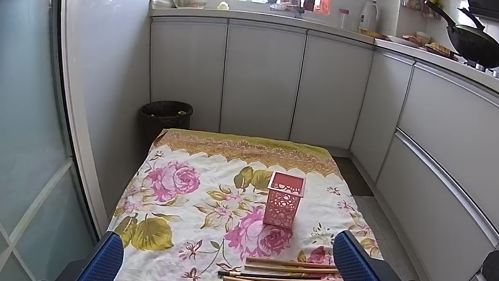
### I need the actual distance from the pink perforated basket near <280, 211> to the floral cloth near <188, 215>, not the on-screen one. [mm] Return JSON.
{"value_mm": 204}

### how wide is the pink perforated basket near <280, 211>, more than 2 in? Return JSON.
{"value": true}

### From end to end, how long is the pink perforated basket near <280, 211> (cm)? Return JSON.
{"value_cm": 11.9}

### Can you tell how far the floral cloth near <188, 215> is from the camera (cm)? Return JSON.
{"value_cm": 57.5}

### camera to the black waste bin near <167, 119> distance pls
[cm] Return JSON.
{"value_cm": 109.5}

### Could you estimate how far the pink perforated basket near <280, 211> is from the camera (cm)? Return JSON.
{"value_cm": 54.4}

